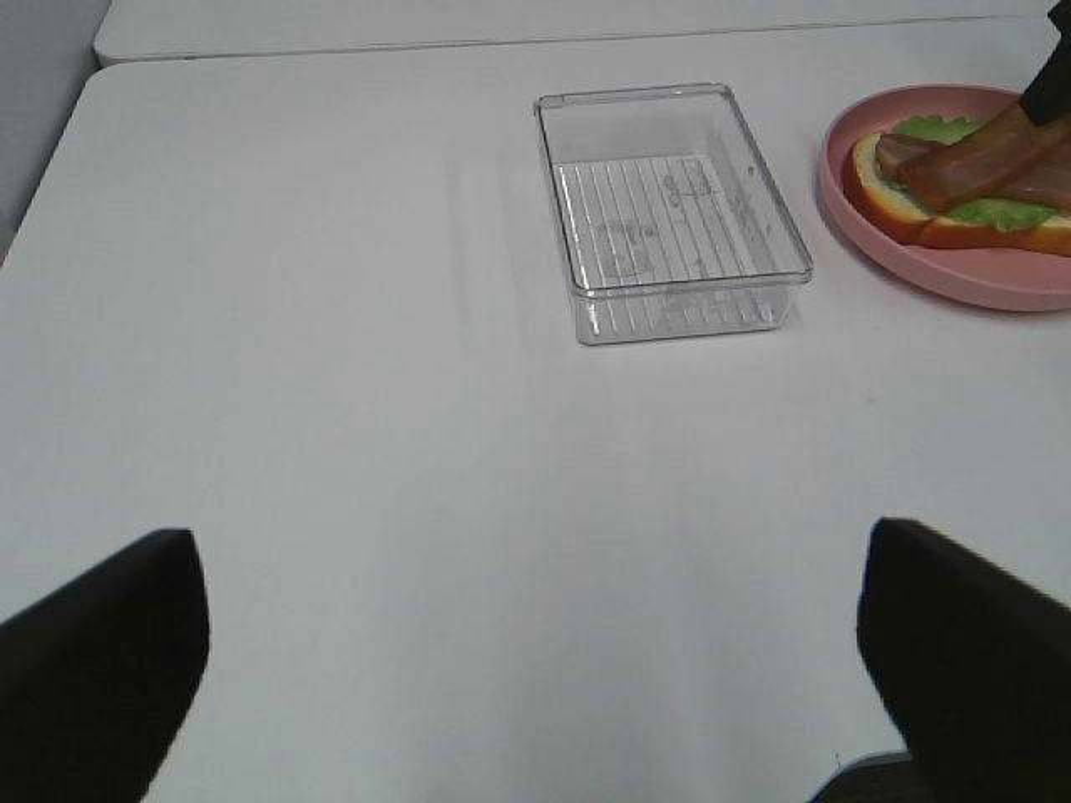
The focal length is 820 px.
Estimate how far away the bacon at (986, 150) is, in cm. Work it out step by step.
True size ≈ 3.7 cm
Edge pixels: (975, 131), (1005, 183)
Size in the image = sqrt((1005 - 975)^2 + (183 - 131)^2) = 60 px
Depth = focal length * true size / size in the image = 820 * 3.7 / 60 = 50.6 cm
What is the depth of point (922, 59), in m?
0.68
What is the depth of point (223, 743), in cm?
33.8
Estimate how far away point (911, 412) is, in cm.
44.8
